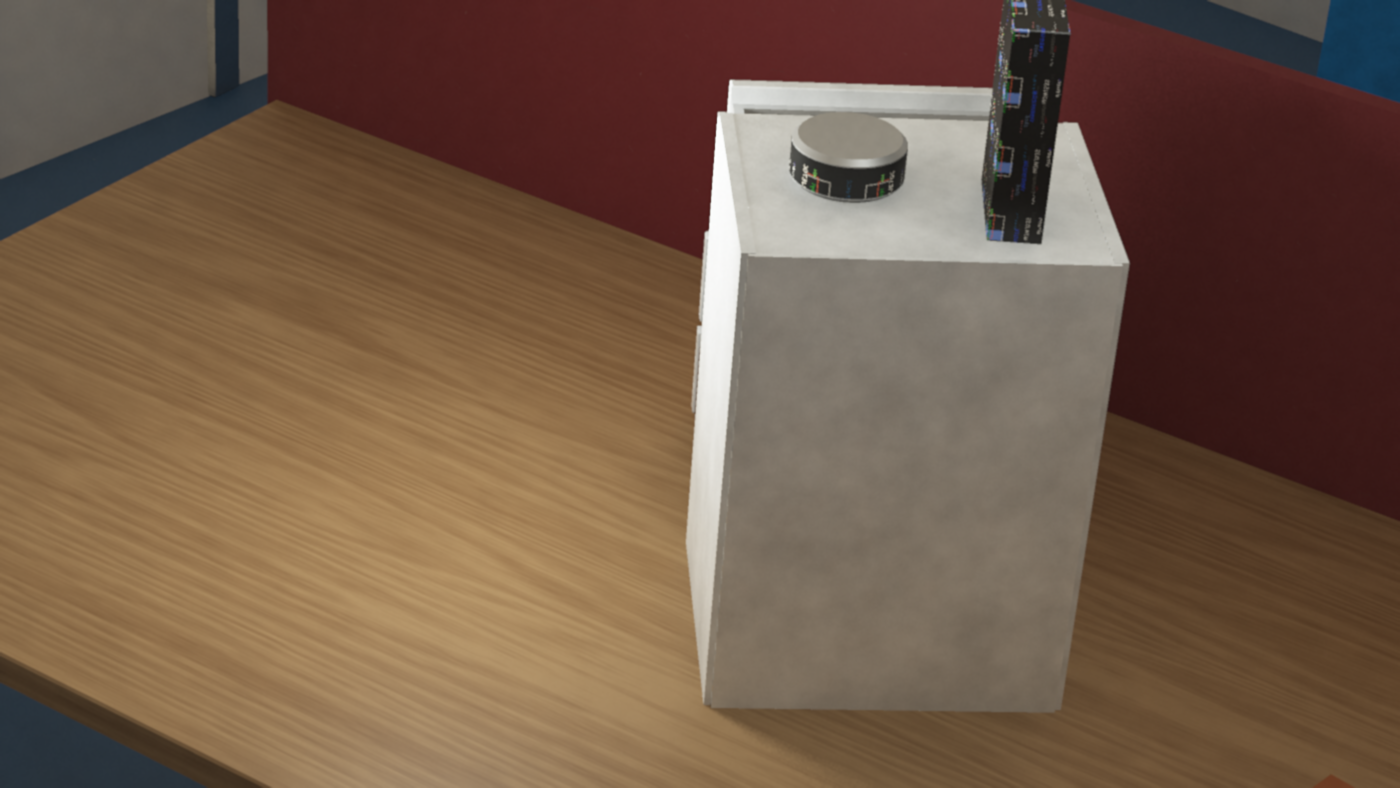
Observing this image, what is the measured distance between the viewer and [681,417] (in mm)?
2782

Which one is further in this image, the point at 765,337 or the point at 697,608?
the point at 697,608

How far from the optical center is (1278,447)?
2752 millimetres

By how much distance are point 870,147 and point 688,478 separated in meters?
0.488

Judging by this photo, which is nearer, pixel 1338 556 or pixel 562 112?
pixel 1338 556

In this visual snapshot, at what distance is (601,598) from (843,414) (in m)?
0.339

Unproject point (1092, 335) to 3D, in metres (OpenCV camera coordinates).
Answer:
(0.280, -0.042, 2.273)

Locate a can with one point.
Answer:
[848, 157]

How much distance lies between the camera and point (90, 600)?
2.490 meters

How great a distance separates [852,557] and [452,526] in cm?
40.5

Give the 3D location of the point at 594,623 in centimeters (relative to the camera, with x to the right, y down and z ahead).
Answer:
(-8.3, 18.1, 250.8)

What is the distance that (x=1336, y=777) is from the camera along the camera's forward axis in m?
2.325

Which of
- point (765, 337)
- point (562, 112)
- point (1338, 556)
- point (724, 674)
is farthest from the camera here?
point (562, 112)

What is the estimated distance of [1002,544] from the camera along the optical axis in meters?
2.362

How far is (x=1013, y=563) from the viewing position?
93.36 inches

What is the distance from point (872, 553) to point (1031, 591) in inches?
5.01

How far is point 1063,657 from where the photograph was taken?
2424mm

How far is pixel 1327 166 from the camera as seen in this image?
102.91 inches
